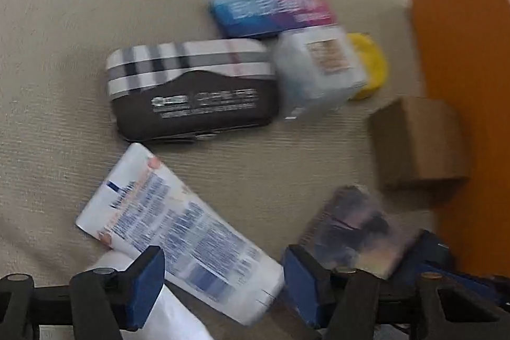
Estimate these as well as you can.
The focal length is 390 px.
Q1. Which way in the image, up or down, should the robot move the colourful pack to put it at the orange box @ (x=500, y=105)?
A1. Down

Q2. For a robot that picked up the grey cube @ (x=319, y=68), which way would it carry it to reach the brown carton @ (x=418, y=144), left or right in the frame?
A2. Right

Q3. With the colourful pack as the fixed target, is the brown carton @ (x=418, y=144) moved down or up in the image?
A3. Up

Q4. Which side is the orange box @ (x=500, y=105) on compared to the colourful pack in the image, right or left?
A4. Right

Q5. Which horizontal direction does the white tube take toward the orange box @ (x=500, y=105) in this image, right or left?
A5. Right

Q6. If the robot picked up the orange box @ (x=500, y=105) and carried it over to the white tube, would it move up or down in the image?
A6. Down

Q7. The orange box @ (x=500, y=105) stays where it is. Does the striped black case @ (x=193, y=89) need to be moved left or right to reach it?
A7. Right

